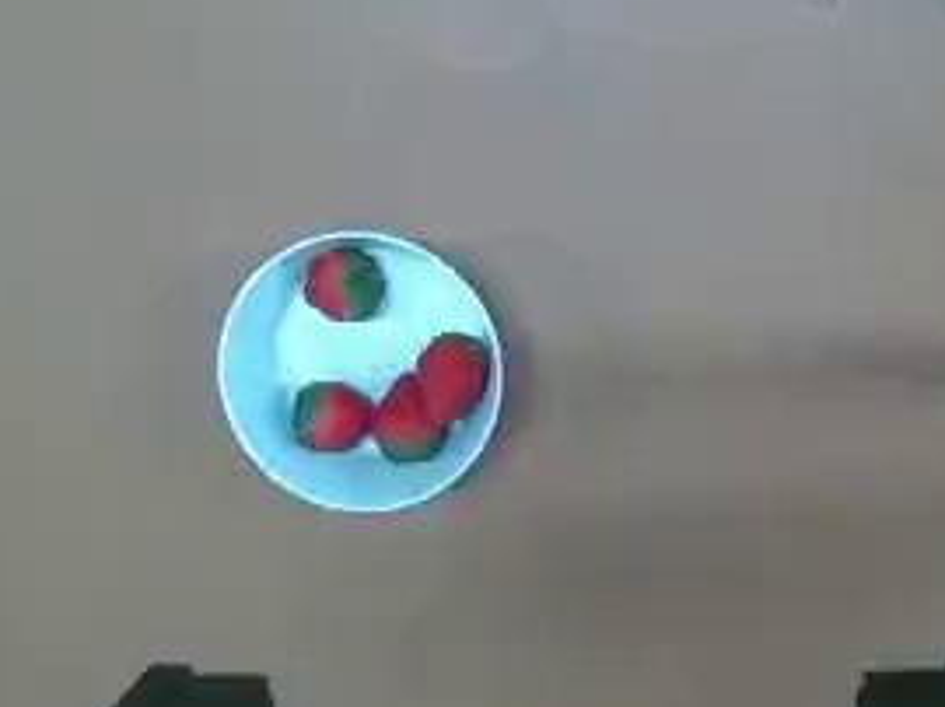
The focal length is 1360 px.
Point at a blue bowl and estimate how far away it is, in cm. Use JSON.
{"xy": [281, 341], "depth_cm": 59.3}
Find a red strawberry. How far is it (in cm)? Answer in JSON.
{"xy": [453, 365], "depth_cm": 57.8}
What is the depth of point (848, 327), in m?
0.609
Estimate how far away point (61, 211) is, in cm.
60.5
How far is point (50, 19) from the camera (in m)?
0.595
